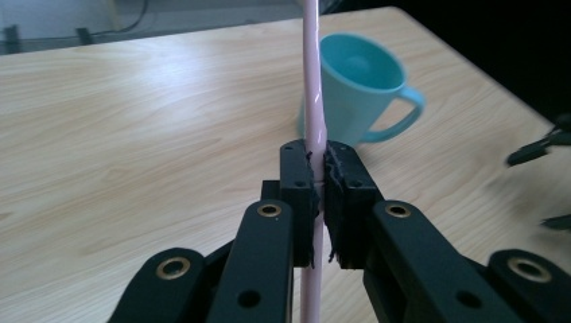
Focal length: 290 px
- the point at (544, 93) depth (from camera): 38.8 inches
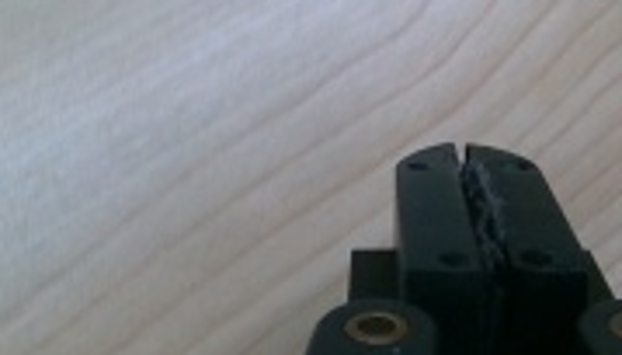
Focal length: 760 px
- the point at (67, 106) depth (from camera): 5.5 inches
